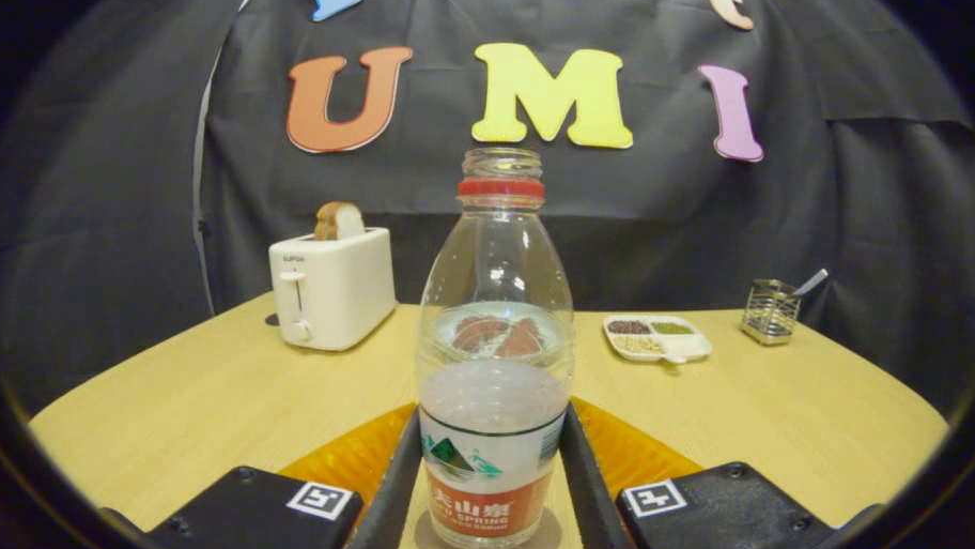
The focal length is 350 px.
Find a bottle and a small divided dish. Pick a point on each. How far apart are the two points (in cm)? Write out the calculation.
Bottle: at (495, 333), depth ≈ 9.7 cm
Small divided dish: at (652, 338), depth ≈ 46.2 cm
Difference in the image plane ≈ 26.4 cm
Depth difference = 46.2 - 9.7 = 36.5 cm
Total distance = sqrt(difference in the image plane^2 + depth difference^2) = sqrt(26.4^2 + 36.5^2) = 45.0 cm
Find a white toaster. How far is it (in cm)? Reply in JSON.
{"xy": [334, 272], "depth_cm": 41.9}
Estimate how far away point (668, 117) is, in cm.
64.5
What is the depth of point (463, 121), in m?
0.671
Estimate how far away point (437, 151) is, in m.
0.678
